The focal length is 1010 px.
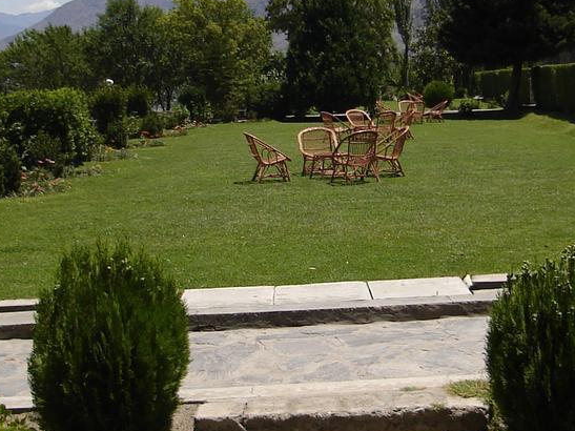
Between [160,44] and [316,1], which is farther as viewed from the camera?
[160,44]

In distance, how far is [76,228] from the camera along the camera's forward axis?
11.8m

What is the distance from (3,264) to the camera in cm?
959

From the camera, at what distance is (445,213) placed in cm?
1159

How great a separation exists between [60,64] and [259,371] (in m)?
44.3

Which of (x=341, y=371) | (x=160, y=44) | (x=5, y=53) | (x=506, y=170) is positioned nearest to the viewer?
(x=341, y=371)

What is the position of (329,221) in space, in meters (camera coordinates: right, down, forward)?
(0.48, 0.06, 11.40)

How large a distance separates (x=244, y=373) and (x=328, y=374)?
1.63 ft

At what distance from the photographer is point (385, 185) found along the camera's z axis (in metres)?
14.9

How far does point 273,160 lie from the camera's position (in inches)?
651

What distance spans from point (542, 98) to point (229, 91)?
17.0 m

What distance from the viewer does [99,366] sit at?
420cm

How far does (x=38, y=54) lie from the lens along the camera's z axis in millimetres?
48231

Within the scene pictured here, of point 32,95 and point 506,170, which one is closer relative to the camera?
point 506,170

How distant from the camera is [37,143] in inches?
735

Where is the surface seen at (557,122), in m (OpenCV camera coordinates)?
(7.98, -2.75, 29.56)

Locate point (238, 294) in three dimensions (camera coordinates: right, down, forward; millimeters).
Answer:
(-365, 584, 7499)

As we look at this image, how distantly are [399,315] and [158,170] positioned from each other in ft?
45.5

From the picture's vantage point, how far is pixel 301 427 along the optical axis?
15.6 feet

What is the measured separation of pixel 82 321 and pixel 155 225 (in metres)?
7.53

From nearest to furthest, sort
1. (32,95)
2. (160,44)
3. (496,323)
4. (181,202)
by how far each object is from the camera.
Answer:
1. (496,323)
2. (181,202)
3. (32,95)
4. (160,44)

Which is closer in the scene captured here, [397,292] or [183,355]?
[183,355]

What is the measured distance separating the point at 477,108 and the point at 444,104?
6.66 m
